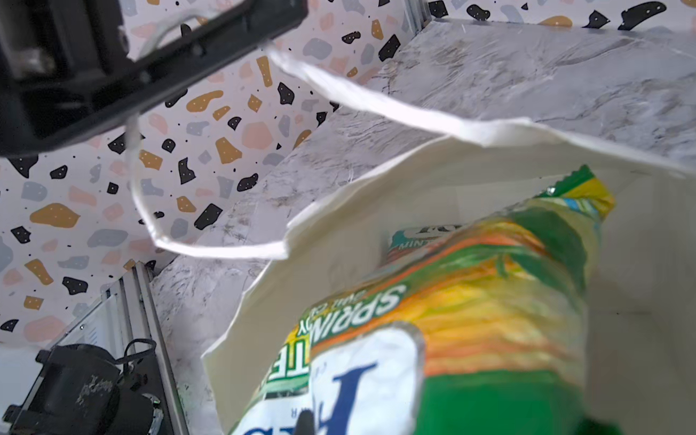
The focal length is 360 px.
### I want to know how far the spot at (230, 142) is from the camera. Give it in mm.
Somewhere near 657 mm.

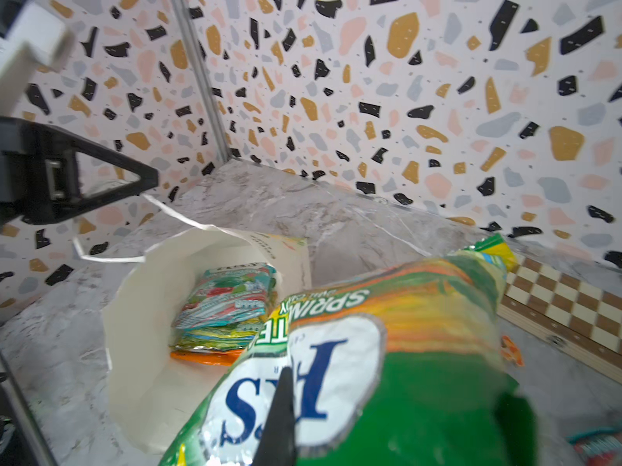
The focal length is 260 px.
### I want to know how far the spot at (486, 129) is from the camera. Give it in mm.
Somewhere near 502 mm.

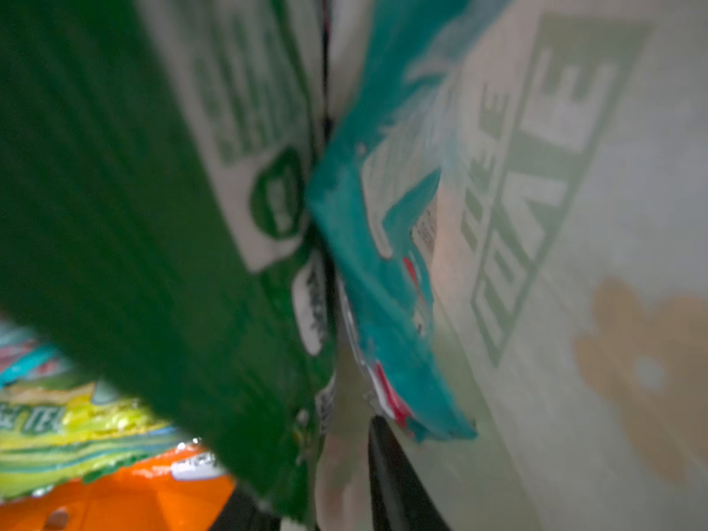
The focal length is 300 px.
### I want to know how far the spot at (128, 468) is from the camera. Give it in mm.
Somewhere near 113 mm.

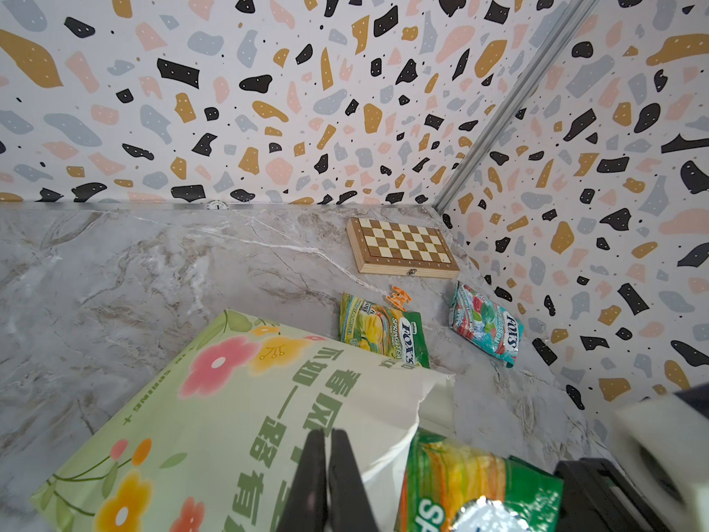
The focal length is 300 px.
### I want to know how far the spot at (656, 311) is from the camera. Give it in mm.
Somewhere near 571 mm.

